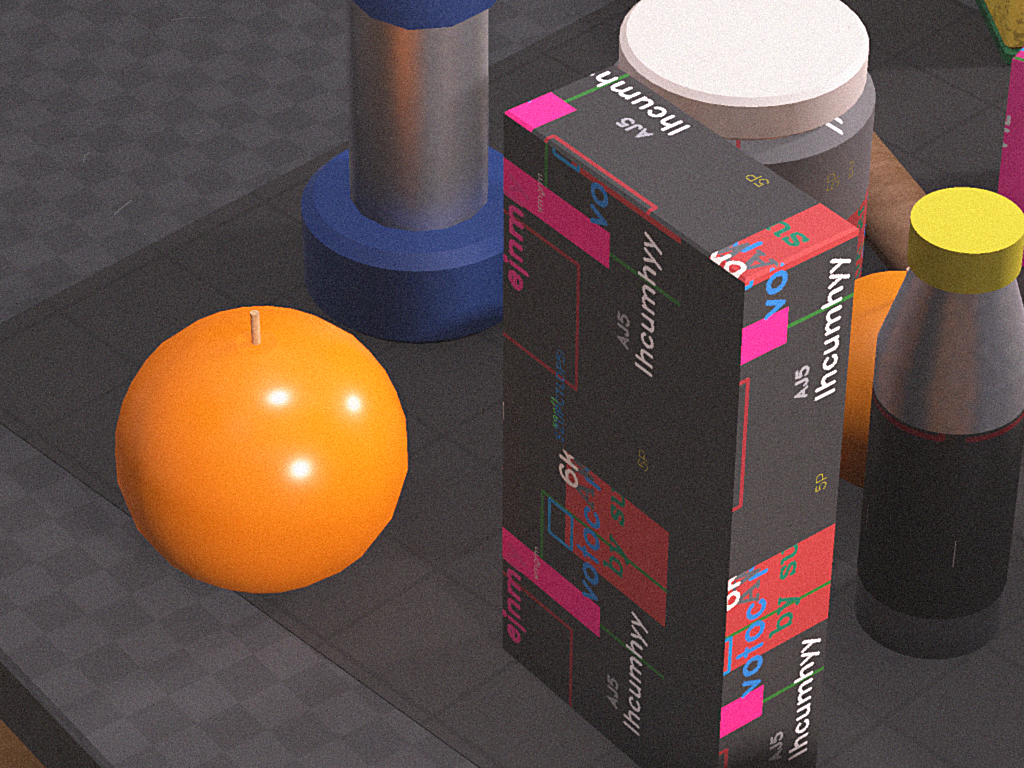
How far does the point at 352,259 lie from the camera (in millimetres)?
1055

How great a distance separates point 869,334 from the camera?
98.1 cm

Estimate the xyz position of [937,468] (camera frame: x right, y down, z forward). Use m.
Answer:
(0.114, 0.023, 0.916)

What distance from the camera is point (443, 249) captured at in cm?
105.3

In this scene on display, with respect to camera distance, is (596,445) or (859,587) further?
(859,587)

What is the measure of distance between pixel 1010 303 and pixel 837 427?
3.08 inches

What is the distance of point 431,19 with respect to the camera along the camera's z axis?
1.004 metres

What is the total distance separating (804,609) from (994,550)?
0.282ft

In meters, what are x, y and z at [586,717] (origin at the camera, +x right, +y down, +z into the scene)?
(0.020, 0.091, 0.936)

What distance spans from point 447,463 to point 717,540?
0.193m

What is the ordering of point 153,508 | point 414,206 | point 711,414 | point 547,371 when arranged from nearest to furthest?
point 711,414, point 547,371, point 153,508, point 414,206

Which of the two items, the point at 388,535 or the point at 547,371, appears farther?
the point at 388,535

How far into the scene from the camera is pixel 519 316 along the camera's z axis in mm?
882

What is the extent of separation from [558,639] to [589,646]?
15 mm

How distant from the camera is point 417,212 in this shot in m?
1.056

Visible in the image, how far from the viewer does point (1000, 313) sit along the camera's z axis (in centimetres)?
89.5

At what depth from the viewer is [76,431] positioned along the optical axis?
3.404 feet
